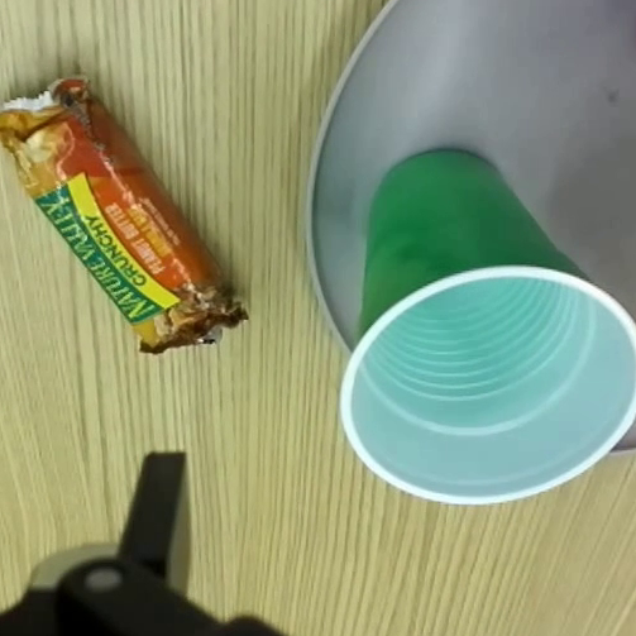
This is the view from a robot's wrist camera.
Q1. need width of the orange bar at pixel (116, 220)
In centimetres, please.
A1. 4.2 centimetres

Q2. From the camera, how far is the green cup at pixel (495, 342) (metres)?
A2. 0.340 metres

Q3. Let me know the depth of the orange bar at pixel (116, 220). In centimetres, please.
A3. 34.7 centimetres

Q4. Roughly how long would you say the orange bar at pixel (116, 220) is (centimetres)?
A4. 11.5 centimetres

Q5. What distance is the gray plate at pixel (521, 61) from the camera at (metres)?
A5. 0.338 metres

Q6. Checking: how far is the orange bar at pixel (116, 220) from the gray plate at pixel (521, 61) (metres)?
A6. 0.159 metres

